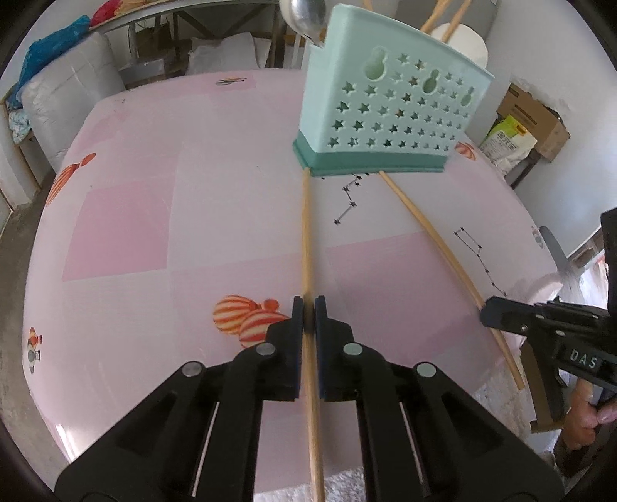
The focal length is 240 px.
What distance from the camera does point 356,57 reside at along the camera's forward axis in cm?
11.5

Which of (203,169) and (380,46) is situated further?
(203,169)

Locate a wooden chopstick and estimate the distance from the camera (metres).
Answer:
(306, 231), 0.159 metres

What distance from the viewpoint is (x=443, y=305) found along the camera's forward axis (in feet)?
0.481

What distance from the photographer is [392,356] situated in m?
0.122

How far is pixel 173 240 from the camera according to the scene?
0.457ft

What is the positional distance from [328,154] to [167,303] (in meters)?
0.161

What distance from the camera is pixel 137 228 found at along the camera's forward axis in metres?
0.139

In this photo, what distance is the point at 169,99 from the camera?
0.259 meters

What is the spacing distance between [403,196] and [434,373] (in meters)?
0.170

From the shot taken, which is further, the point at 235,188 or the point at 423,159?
the point at 423,159

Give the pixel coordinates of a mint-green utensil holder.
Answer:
(385, 112)

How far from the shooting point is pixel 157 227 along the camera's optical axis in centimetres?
14.2

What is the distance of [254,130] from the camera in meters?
0.226

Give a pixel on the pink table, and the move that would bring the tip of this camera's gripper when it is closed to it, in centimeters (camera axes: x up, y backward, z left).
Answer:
(154, 231), offset (4.5, -0.9, 10.9)

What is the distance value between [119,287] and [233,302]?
79 millimetres

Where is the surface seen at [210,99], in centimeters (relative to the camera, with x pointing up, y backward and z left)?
(20.2, -26.2, 13.8)

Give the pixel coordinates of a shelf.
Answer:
(173,5)

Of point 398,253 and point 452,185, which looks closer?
point 398,253

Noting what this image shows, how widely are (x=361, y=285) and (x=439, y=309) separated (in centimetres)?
6.2

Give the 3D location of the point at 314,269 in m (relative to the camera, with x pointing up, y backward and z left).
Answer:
(-0.015, -0.147, -0.003)

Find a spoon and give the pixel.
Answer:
(304, 15)
